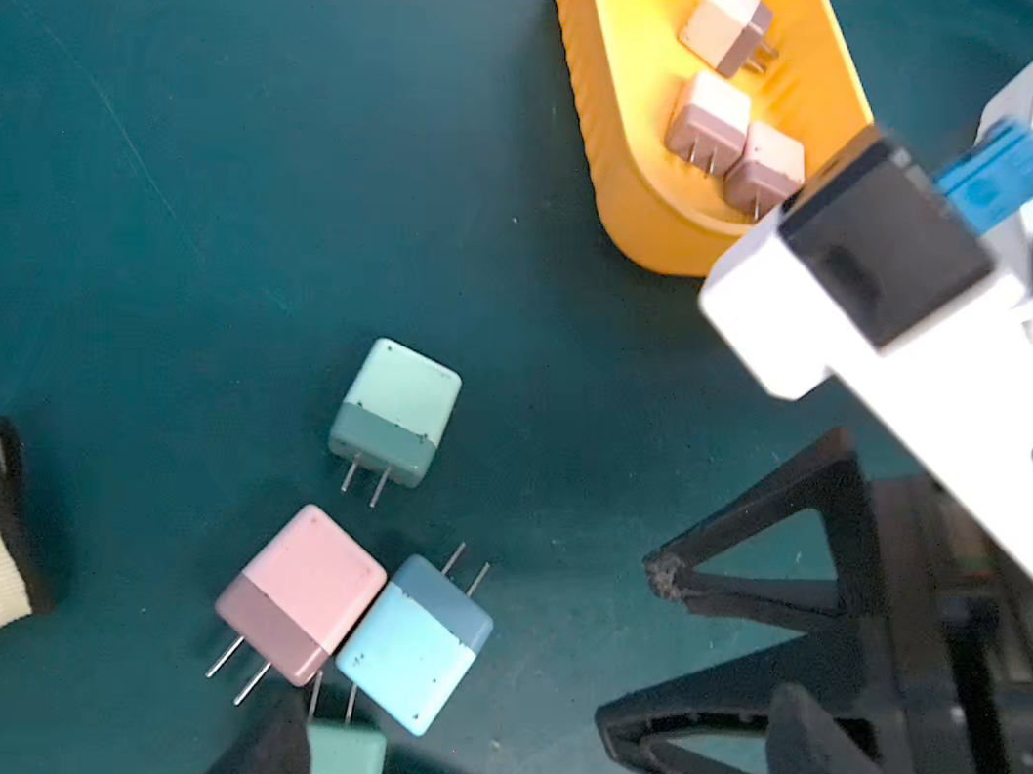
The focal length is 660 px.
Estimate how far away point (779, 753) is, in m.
0.086
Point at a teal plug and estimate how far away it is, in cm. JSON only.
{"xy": [397, 406], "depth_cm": 26.0}
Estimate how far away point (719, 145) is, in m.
0.368
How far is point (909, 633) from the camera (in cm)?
13.1
